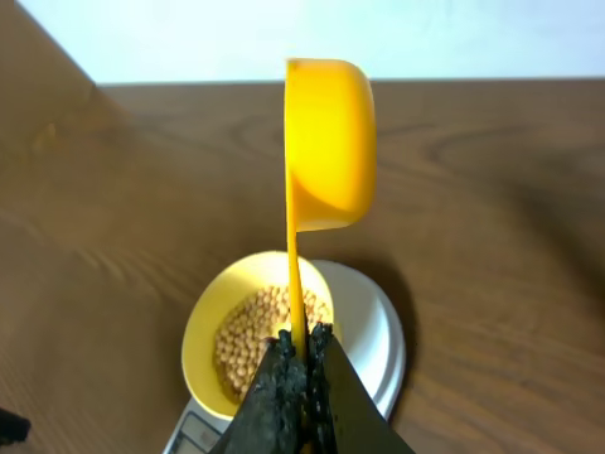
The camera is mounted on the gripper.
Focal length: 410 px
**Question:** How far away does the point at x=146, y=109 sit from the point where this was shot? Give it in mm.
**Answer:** It's 723 mm away.

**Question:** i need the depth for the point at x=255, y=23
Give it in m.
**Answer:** Maybe 0.519 m.

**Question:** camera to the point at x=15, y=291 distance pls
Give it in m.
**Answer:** Close to 0.571 m.

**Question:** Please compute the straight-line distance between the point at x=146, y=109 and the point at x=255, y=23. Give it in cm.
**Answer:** 30.3 cm

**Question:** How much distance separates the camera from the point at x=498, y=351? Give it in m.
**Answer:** Maybe 0.290 m.

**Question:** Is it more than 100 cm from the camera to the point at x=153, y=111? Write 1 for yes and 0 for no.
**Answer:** 0

